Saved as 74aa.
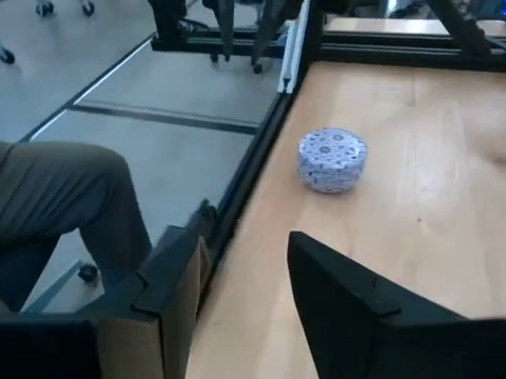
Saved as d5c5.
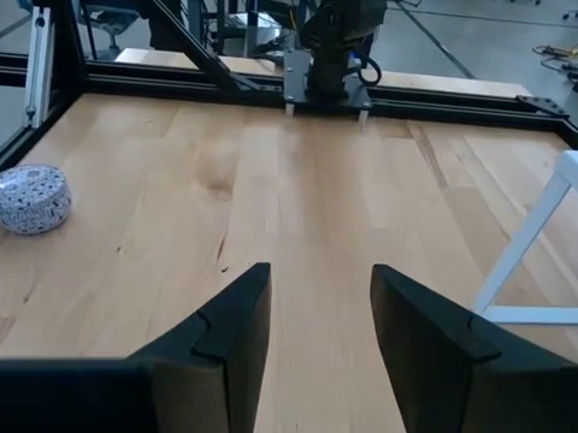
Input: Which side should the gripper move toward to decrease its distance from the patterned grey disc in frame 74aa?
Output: right
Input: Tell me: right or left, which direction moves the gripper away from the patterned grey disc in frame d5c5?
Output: right
